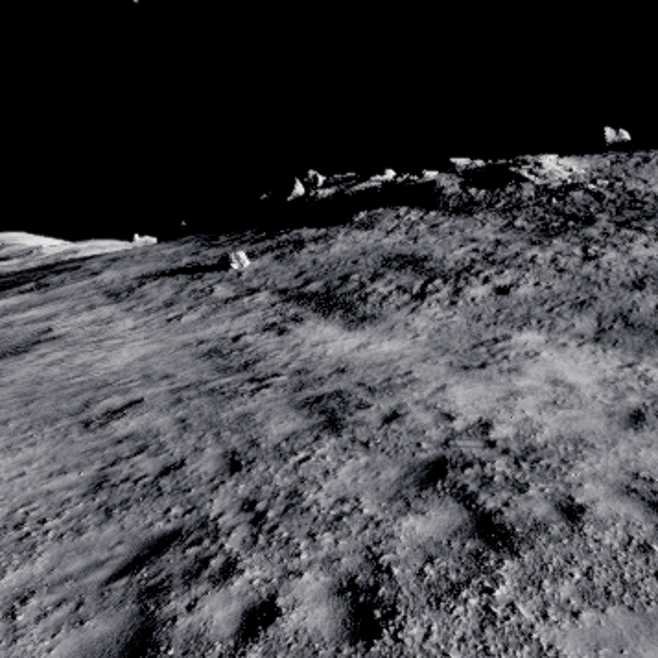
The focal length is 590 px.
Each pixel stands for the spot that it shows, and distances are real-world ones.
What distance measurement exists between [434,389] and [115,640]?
28.2 feet

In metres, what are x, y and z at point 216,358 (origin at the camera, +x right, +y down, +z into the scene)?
(-3.31, 0.86, 16.93)

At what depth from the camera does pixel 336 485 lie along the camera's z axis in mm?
8430

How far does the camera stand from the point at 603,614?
5694 mm

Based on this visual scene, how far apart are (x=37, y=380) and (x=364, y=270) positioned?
17.9 m

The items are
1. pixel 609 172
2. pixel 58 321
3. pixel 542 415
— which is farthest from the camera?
pixel 609 172

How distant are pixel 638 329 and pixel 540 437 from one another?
8600mm

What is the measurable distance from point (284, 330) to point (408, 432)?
10.6 meters

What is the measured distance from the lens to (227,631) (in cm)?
562

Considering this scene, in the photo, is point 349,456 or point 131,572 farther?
point 349,456

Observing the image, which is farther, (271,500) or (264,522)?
(271,500)

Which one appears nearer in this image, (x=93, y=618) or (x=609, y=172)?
(x=93, y=618)

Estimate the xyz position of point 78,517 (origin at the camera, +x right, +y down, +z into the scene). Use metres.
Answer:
(-3.52, 2.63, 8.02)

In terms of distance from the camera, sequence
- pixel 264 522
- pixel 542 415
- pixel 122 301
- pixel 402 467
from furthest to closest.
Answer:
pixel 122 301 > pixel 542 415 > pixel 402 467 > pixel 264 522

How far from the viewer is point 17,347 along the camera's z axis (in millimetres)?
20971

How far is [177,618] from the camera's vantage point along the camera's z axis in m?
5.83

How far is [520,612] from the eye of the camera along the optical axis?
574 centimetres

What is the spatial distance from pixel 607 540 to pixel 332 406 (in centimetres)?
599

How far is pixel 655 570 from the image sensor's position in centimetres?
632

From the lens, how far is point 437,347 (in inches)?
659

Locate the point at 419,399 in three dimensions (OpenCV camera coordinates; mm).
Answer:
(1800, 1432, 12220)

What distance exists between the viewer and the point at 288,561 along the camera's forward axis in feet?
22.0

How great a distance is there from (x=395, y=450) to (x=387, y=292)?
15610 mm
